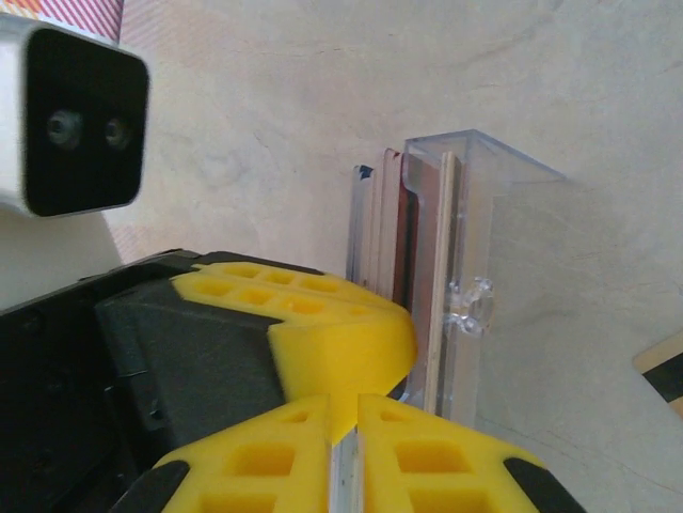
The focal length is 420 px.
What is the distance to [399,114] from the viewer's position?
246 millimetres

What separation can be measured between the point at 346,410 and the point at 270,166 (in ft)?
0.847

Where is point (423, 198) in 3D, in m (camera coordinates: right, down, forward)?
(0.026, -0.018, 0.126)

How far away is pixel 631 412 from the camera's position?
17.1cm

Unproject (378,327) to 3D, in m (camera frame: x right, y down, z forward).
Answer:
(0.010, 0.017, 0.103)

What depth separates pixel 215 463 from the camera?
0.064m

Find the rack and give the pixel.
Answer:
(480, 214)

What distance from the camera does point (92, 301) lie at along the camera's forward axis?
0.350 feet

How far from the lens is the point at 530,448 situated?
0.197 meters

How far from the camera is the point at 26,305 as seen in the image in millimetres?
92

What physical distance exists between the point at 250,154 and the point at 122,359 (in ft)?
0.871

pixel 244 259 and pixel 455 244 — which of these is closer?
pixel 455 244

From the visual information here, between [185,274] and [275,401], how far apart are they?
46 mm

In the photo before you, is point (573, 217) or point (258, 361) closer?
point (258, 361)

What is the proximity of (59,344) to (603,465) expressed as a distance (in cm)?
20.7

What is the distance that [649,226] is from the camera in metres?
0.166

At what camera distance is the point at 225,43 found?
36.7cm

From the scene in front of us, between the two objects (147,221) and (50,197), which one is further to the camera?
(147,221)
